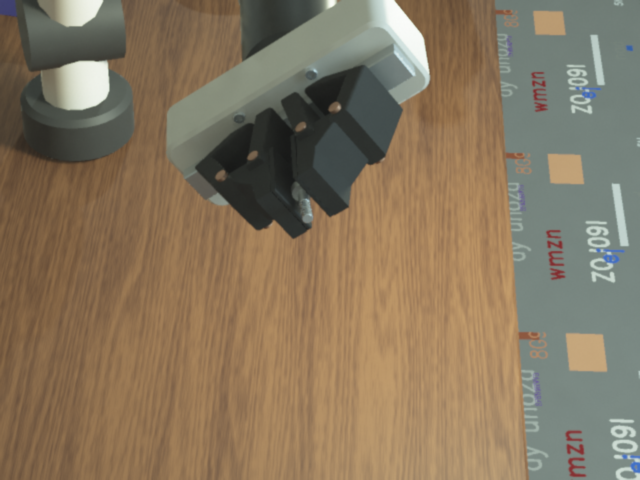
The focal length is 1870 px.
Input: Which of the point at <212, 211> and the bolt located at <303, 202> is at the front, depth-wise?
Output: The bolt located at <303, 202>
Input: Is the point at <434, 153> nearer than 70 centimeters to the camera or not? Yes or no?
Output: No
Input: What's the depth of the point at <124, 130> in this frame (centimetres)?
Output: Around 127 centimeters
